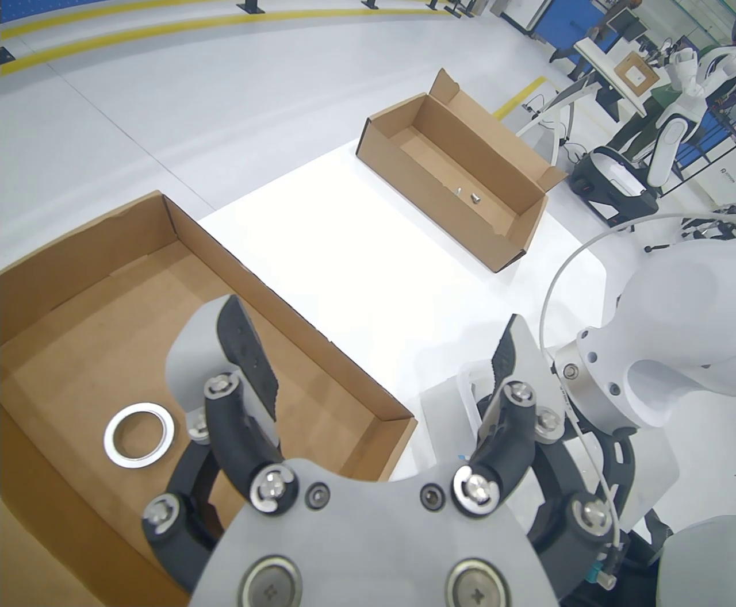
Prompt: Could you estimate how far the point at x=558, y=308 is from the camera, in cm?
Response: That's 49.1 centimetres.

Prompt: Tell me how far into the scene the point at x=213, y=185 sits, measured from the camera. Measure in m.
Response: That's 1.068 metres.

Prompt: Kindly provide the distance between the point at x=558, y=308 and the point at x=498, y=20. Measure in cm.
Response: That's roughly 594.7 centimetres.

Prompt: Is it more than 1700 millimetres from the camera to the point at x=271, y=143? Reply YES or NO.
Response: NO

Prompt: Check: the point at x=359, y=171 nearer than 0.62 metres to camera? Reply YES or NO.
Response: YES

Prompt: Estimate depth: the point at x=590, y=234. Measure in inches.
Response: Roughly 79.6 inches.

